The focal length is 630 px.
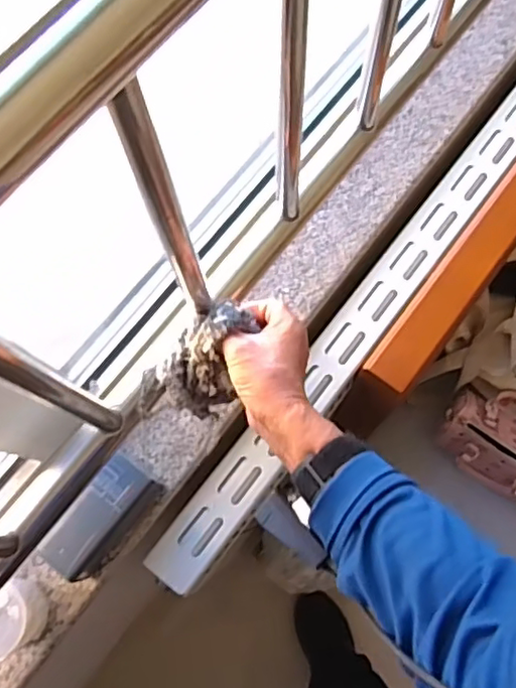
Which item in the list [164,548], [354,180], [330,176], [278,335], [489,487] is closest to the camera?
[278,335]

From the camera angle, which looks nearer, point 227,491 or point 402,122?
point 227,491

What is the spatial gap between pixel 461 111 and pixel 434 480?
57.1 centimetres

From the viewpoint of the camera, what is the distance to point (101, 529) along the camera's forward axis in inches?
24.93

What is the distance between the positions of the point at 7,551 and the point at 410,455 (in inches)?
25.82

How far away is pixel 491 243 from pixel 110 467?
495 millimetres

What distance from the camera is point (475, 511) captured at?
1.00 m

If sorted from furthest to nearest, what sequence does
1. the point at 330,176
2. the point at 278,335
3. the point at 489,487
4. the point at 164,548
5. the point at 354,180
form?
the point at 489,487
the point at 354,180
the point at 164,548
the point at 330,176
the point at 278,335

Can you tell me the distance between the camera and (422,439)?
1.00 m

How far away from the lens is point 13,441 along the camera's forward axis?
0.63m

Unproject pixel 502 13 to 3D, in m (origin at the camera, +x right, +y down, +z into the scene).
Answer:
(0.343, -0.462, 0.852)

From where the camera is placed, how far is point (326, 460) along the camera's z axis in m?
0.47

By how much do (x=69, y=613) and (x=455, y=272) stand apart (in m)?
0.56

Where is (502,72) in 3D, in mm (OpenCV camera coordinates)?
(332, -367, 823)

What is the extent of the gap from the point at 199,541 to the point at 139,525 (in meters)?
0.07

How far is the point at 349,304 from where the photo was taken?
0.78m

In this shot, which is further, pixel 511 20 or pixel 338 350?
pixel 511 20

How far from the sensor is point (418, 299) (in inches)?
28.60

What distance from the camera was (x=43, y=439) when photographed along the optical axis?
0.66 meters

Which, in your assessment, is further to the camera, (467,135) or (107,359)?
(467,135)

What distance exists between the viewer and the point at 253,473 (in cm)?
72.8

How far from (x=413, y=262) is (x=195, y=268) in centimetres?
38.7

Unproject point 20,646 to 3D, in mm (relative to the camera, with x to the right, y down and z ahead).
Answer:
(-239, 309, 663)
